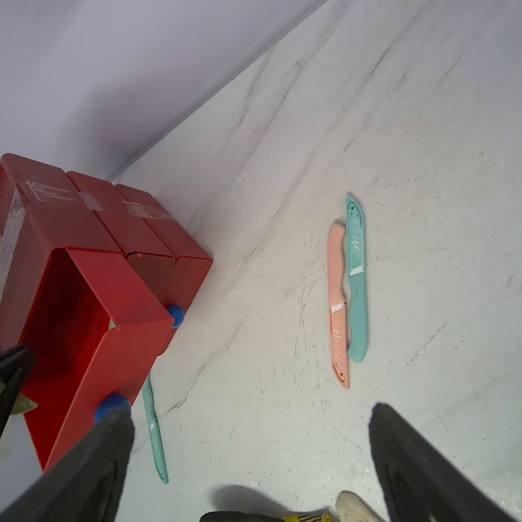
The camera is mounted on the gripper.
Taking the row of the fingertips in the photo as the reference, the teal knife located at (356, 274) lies above it.
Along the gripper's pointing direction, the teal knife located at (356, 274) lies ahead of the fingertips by 218 mm.
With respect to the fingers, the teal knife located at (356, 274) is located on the right.
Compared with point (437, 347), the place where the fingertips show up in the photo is lower.
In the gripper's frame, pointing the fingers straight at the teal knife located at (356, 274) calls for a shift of 120 mm to the right and 74 mm down.
